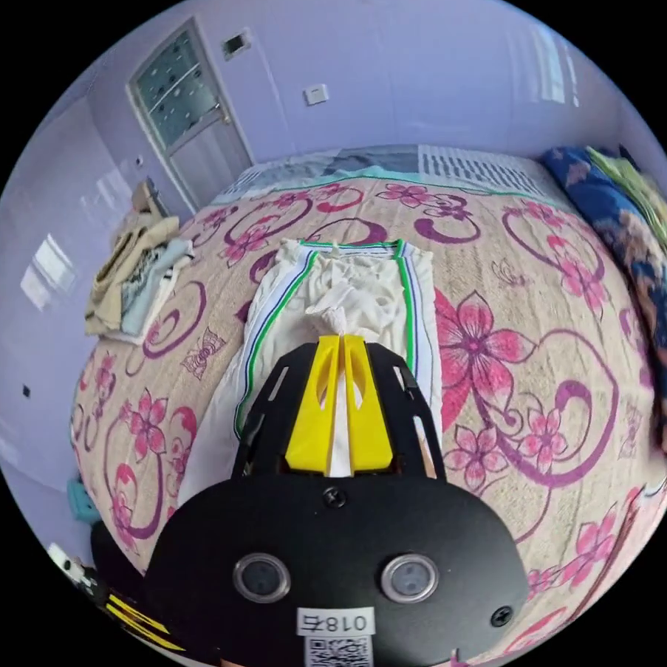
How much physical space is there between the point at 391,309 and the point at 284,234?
27.6cm

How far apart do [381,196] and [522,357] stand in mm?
396

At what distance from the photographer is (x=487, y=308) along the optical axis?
20.1cm

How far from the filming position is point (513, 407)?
0.140 m

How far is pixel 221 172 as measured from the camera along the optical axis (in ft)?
3.388

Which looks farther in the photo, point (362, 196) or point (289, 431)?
point (362, 196)

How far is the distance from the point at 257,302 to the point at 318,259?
104 mm

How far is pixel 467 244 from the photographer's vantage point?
258 millimetres

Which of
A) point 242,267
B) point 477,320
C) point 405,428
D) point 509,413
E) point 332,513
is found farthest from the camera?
point 242,267

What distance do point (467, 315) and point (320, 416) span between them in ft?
0.691

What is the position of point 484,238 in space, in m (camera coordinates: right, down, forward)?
(0.239, -0.152, 0.258)

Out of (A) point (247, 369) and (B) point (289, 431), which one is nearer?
(B) point (289, 431)

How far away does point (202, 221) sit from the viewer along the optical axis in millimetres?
592

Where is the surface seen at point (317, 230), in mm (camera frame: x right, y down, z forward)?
(-29, -184, 348)

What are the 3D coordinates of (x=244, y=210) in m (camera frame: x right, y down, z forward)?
(-0.266, -0.368, 0.530)

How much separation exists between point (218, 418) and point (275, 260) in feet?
0.771

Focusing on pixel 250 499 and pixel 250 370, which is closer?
pixel 250 499

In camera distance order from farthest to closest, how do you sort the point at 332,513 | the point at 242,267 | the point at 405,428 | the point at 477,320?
the point at 242,267, the point at 477,320, the point at 405,428, the point at 332,513

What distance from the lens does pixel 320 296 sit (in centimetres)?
24.6

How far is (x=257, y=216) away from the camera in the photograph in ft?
1.553

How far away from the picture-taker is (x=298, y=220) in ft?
1.293

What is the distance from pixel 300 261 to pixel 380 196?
0.848 feet

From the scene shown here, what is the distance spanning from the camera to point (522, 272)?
0.685ft
